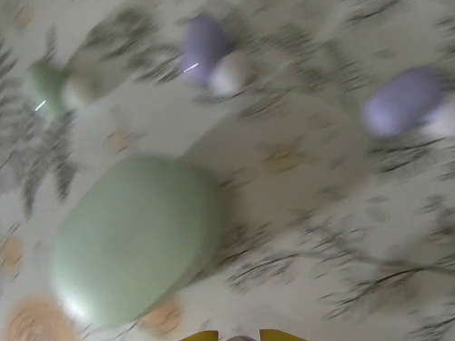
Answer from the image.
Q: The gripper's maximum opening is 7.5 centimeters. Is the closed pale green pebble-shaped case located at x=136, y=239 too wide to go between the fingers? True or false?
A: false
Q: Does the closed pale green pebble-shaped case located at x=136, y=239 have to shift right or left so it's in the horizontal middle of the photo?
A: right
